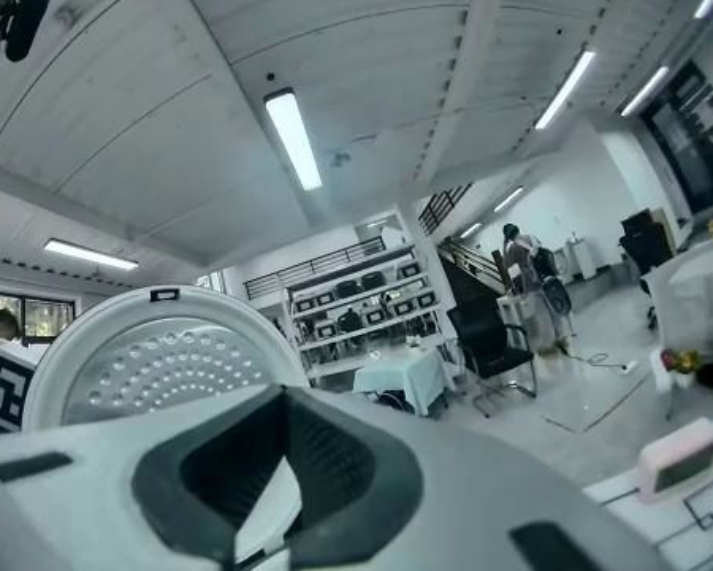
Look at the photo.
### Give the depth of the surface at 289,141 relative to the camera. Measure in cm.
It's roughly 152.3 cm from the lens.

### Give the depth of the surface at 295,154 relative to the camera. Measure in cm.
It's roughly 168.2 cm from the lens.

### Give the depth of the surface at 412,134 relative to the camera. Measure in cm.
It's roughly 253.2 cm from the lens.

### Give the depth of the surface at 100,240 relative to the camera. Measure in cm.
It's roughly 179.6 cm from the lens.

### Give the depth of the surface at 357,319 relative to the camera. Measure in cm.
It's roughly 313.3 cm from the lens.

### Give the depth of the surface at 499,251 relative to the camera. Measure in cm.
It's roughly 518.4 cm from the lens.

